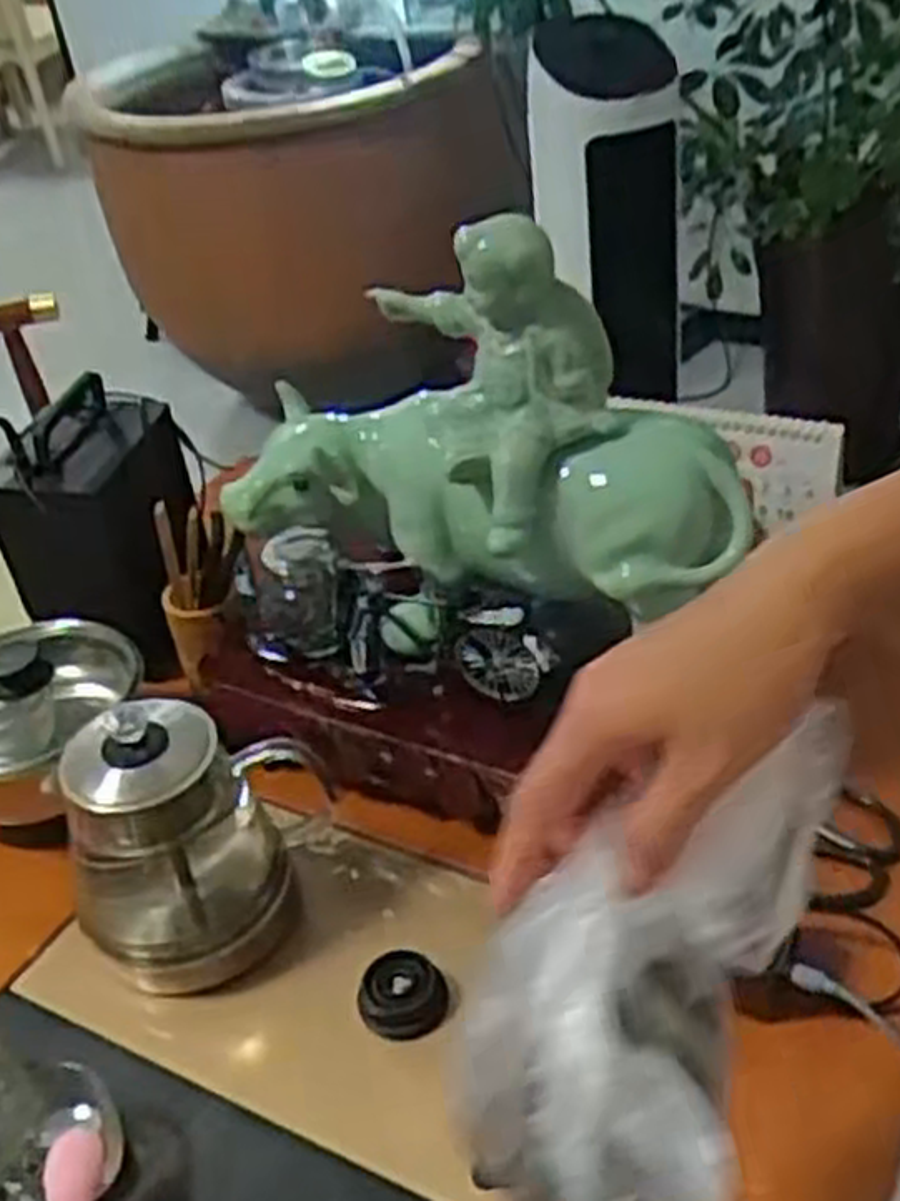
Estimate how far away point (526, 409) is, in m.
0.71
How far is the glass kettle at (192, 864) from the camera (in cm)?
77.7
